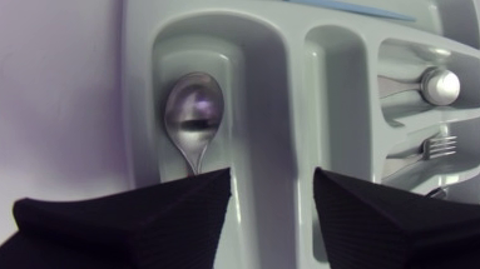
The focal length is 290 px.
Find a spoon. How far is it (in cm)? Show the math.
Position in the image: (193, 106)
Edge pixels: (178, 148), (209, 75)
Apparent size = sqrt((209 - 178)**2 + (148 - 75)**2) = 79 px
True size ~ 3.7 cm
Depth = focal length * true size / apparent size = 290 * 3.7 / 79 = 13.6 cm
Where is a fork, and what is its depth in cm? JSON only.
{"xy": [439, 147], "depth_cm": 28.1}
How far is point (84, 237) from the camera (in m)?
0.042
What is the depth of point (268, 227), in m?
0.139
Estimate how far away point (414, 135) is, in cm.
25.6
